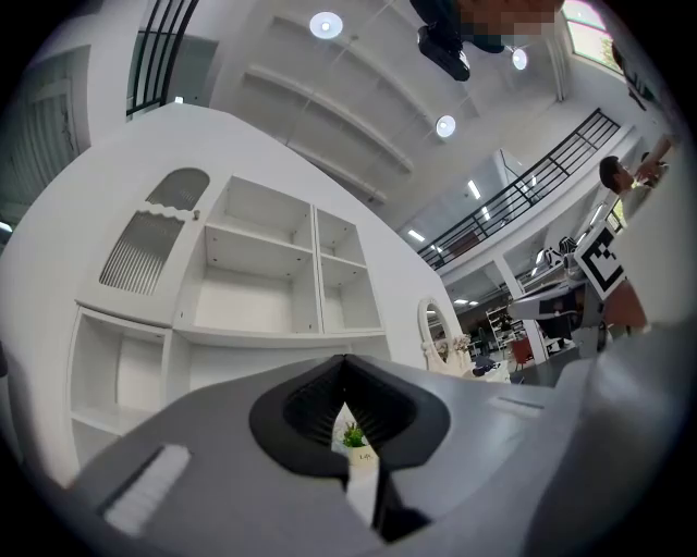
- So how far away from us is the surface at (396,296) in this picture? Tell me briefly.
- 1266 mm.
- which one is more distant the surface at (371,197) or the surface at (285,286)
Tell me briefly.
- That would be the surface at (371,197).
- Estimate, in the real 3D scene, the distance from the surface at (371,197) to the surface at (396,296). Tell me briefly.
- roughly 5008 mm
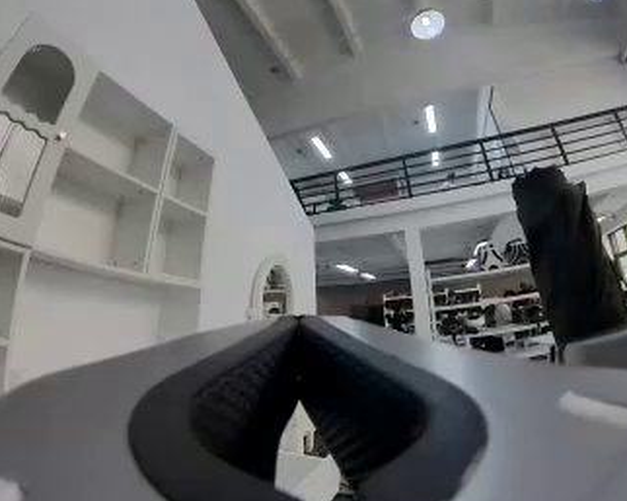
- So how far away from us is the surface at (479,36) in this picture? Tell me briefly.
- 4465 mm.
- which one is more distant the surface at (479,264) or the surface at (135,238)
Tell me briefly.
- That would be the surface at (479,264).
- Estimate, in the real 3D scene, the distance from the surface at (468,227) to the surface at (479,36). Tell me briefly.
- roughly 3894 mm
